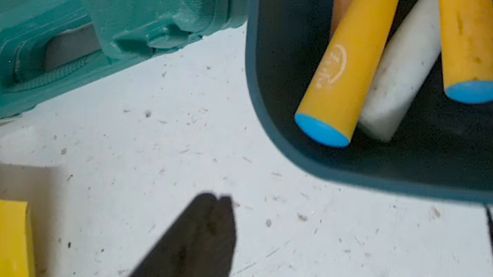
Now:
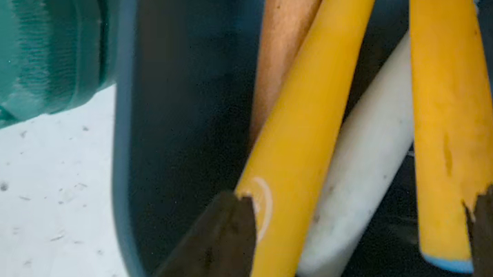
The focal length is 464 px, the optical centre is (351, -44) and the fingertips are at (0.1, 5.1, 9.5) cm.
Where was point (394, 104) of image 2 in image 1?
[428, 14]
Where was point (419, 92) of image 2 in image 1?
out of view
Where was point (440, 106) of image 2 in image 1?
out of view
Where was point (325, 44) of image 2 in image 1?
out of view
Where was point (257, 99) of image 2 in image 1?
[335, 14]
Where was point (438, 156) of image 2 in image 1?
[453, 24]
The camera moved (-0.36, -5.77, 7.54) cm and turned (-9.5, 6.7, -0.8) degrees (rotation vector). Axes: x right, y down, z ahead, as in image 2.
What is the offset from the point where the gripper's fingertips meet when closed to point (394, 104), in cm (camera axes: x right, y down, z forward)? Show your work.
In image 1: (428, 14)
Lens distortion: small
Without the rotation = (428, 14) rotated by (9.5, -6.7, 0.8) degrees = (372, -63)
Shift in y = -63 - 104 = -167 px
Pixels from centre = -63 - (-44) = -19 px
Depth = (focal length * move down - pixels from centre * move ahead) / shift = (464 * (-5.77) - (-19) * 7.54) / (-167) = (-2677.28 - (-143.26)) / (-167) = -2534.02 / (-167) = 15.2 cm
Right of the camera ≈ 1.4 cm
Down from the camera ≈ 4.5 cm
Offset = (right, down, depth) - fingertips = (1.4, 4.5, 15.2) - (0.1, 5.1, 9.5) = (1.3, -0.6, 5.7) cm
Between the fingers? no
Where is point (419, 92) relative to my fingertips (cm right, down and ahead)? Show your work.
In image 1: out of view, so can't triangulate
Depth by eye ≈ 13.8 cm
Right of the camera ≈ 2.0 cm
Down from the camera ≈ 3.8 cm
Offset = (right, down, depth) - fingertips = (2.0, 3.8, 13.8) - (0.1, 5.1, 9.5) = (1.9, -1.3, 4.3) cm
Between the fingers? no
